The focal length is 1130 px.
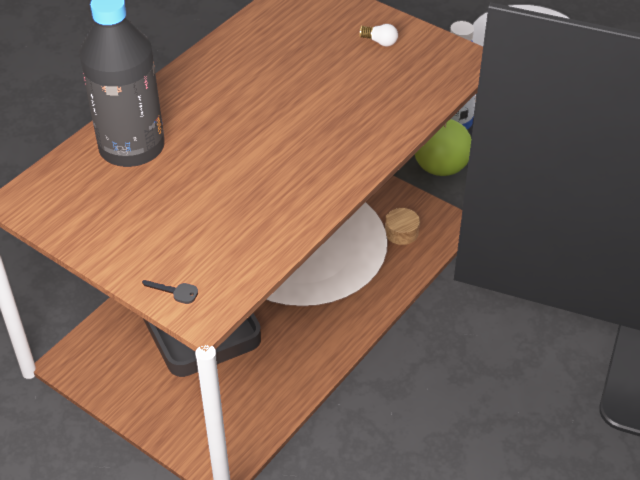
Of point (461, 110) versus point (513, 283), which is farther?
point (461, 110)

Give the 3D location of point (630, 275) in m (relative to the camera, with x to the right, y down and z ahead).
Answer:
(0.321, 0.037, 1.164)

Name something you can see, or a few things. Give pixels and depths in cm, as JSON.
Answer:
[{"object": "cylinder", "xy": [402, 226], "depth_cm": 138.5}, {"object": "bottle", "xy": [121, 87], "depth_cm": 104.5}]

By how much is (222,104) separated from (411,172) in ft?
1.28

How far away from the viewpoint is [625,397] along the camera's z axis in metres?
1.24

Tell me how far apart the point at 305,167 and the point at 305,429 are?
297mm

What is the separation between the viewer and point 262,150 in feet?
3.72

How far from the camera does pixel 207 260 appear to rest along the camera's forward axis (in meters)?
1.03

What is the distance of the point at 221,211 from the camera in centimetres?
107.5

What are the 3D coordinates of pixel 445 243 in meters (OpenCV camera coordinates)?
(0.156, 0.004, 1.398)

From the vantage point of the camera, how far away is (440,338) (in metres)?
1.31

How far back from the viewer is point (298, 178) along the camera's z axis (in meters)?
1.11

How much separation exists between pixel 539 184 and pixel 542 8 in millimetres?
677

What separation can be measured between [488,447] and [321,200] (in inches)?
13.32

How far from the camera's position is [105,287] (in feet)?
3.32

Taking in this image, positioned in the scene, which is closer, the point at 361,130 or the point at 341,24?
the point at 361,130

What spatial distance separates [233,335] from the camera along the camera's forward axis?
129.7 cm

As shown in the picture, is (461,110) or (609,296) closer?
(609,296)
